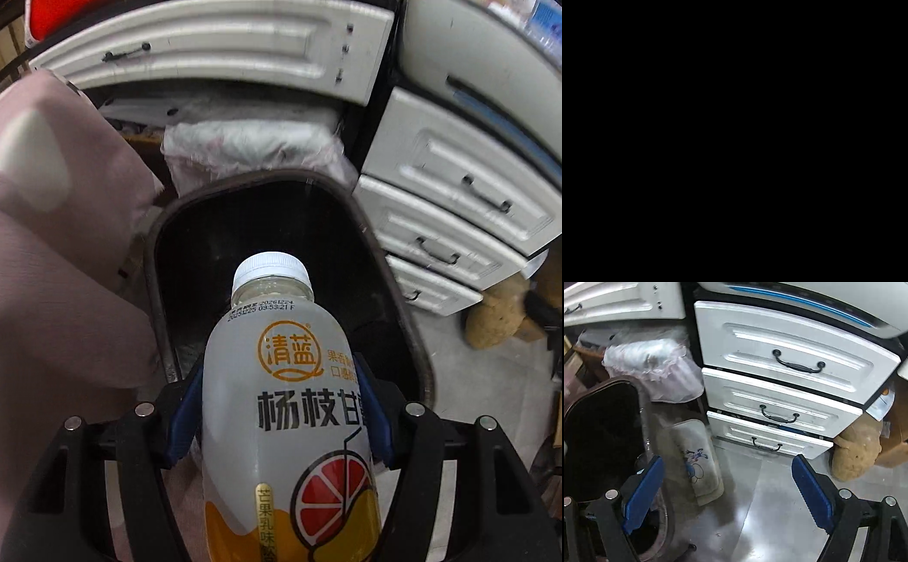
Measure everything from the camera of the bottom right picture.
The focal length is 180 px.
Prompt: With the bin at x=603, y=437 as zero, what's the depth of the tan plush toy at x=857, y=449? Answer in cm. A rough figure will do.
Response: 22cm

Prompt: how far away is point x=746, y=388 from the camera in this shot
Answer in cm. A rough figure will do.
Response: 43cm

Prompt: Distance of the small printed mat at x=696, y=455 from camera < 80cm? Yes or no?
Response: yes

